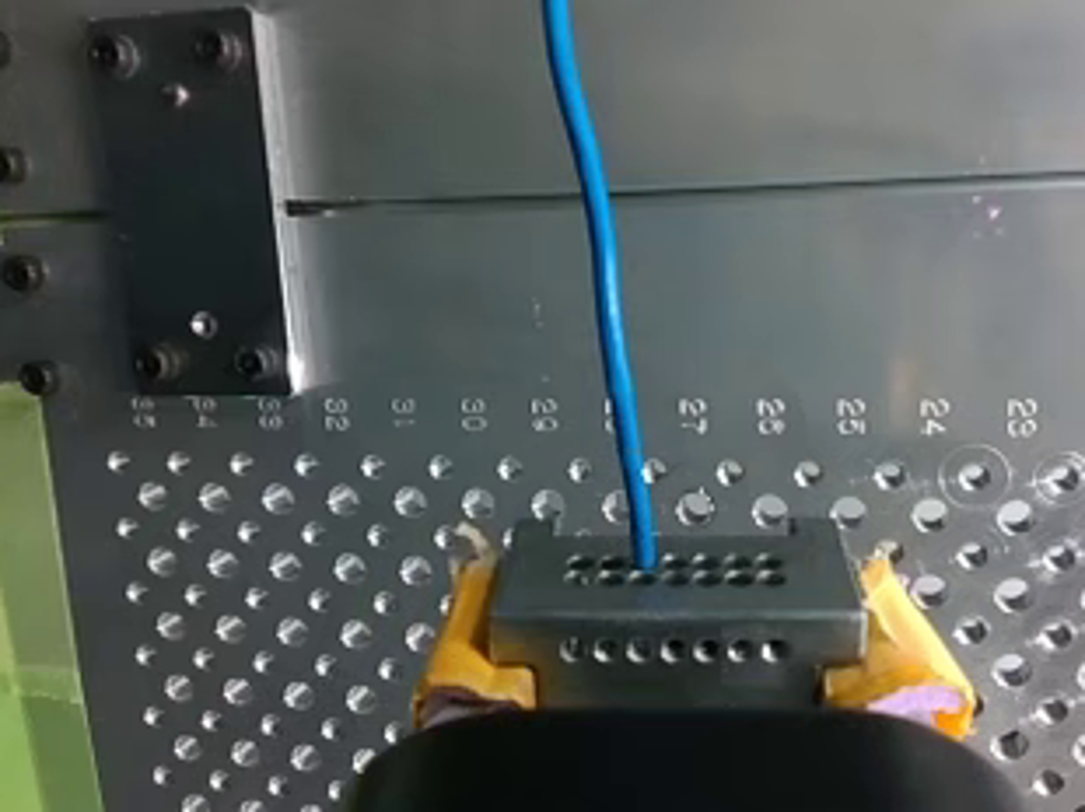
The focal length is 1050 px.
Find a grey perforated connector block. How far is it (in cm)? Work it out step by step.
Position in the image: (719, 628)
Edge pixels: (491, 614), (862, 614)
Size in the image = 862 - 491 = 371 px
Actual size ≈ 4.3 cm
Distance from the camera = focal length * actual size / size in the image = 1050 * 4.3 / 371 = 12.2 cm
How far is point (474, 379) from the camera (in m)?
0.280
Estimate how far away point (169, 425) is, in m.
0.302
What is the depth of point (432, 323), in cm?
27.9
